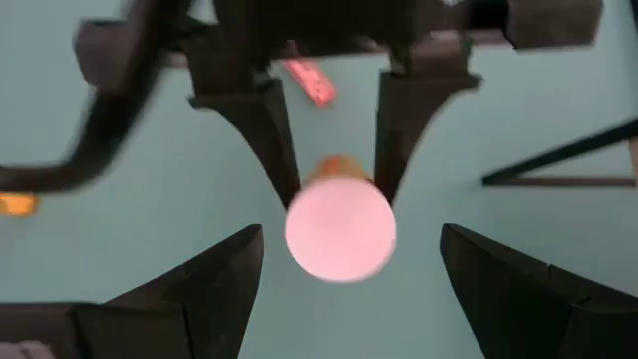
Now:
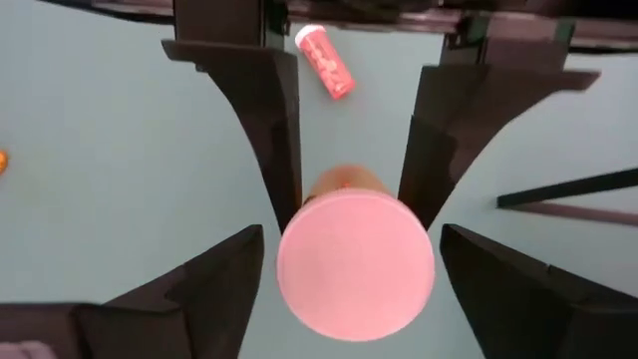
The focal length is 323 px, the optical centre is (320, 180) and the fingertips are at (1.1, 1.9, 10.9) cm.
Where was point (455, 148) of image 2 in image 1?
[401, 134]
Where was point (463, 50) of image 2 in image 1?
[398, 65]
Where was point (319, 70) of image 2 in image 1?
[304, 85]
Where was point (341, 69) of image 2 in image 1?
[323, 81]
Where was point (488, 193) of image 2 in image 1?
[472, 175]
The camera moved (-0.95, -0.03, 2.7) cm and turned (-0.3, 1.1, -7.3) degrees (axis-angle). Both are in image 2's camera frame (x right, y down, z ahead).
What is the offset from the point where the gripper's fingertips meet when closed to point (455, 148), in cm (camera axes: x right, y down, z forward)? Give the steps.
In image 1: (401, 134)
Lens distortion: small
With the camera's turn undone = (401, 134) rotated by (0.3, -1.1, 7.3) degrees = (400, 143)
Parallax in x = 400 - 455 = -55 px
Pixels from centre = 400 - 320 = 80 px
Depth = (focal length · move right - pixels from centre · move ahead) / parallax = (323 · (-0.95) - 80 · 2.7) / (-55) = (-306.85 - 216) / (-55) = -522.85 / (-55) = 9.5 cm
Right of the camera = (x - centre x) · depth / focal length = (455 - 320) · 9.5 / 323 = 4.0 cm
Down from the camera = (y - centre y) · depth / focal length = (148 - 180) · 9.5 / 323 = -0.9 cm
From the fingertips = (right, down, depth) - fingertips = (4.0, -0.9, 9.5) - (1.1, 1.9, 10.9) = (2.9, -2.8, -1.4) cm
Between the fingers? no
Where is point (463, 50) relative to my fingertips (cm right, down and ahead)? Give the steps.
In image 1: (398, 65)
Lens distortion: small
With the camera's turn undone = (398, 65) rotated by (0.3, -1.1, 7.3) degrees = (406, 74)
Parallax in x = 406 - 463 = -57 px
Pixels from centre = 406 - 320 = 86 px
Depth = (focal length · move right - pixels from centre · move ahead) / parallax = (323 · (-0.95) - 86 · 2.7) / (-57) = (-306.85 - 232.2) / (-57) = -539.05 / (-57) = 9.5 cm
Right of the camera = (x - centre x) · depth / focal length = (463 - 320) · 9.5 / 323 = 4.2 cm
Down from the camera = (y - centre y) · depth / focal length = (50 - 180) · 9.5 / 323 = -3.8 cm
From the fingertips = (right, down, depth) - fingertips = (4.2, -3.8, 9.5) - (1.1, 1.9, 10.9) = (3.1, -5.7, -1.4) cm
Between the fingers? no
